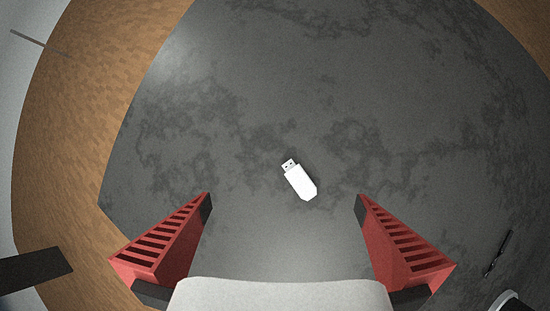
Give the depth of point x=360, y=18 relative to the camera. [centimeters]
The depth is 23.0 cm.
The plug @ x=299, y=180 — depth in centimeters?
Roughly 22.1 cm from the viewpoint.
I'd like to know how much farther point x=190, y=22 is than point x=347, y=201 from where the camera is. [centimeters]
Around 4.8 cm, I think.
Need to know if point x=222, y=15 is further from the camera than point x=402, y=159. (Y/N)
Y.
how far away is point x=365, y=71 from point x=402, y=159
[centimeters]
Roughly 11.2 cm.
Tell me the distance between the camera and point x=365, y=71. [centimeters]
It's about 22.6 cm away.
Camera-to-point x=472, y=237 range in centimeters?
Estimated at 18.8 cm.
